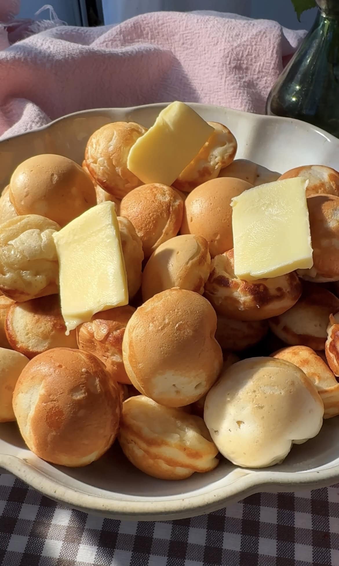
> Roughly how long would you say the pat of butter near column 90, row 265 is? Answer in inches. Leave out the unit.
1.7
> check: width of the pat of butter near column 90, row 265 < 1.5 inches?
yep
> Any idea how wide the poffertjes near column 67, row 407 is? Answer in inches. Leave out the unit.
1.4
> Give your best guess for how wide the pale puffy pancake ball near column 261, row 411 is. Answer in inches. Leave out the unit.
1.5
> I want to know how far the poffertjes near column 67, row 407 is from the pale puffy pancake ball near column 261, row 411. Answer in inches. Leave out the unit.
2.6
